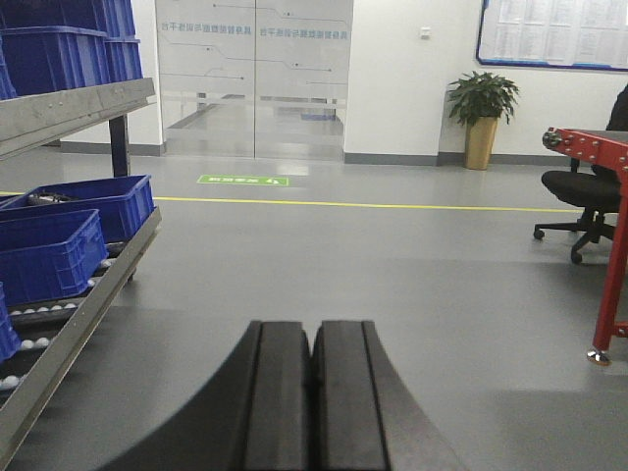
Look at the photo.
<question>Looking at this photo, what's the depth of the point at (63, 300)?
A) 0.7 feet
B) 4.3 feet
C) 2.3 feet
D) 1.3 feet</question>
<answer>B</answer>
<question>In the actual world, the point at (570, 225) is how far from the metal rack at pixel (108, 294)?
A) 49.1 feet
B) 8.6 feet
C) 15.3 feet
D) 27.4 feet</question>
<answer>B</answer>
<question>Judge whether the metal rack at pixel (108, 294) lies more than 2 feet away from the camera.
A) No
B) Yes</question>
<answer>B</answer>
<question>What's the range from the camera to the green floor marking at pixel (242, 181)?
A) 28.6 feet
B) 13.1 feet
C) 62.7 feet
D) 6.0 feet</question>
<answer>B</answer>
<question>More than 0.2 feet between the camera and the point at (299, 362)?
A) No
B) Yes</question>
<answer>B</answer>
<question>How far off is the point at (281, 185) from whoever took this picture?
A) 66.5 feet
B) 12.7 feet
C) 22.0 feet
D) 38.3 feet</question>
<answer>B</answer>
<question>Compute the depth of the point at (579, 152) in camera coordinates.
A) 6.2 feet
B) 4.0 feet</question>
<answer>A</answer>
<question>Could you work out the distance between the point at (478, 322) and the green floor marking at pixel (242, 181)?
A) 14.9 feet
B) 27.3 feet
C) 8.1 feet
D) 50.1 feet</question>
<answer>C</answer>
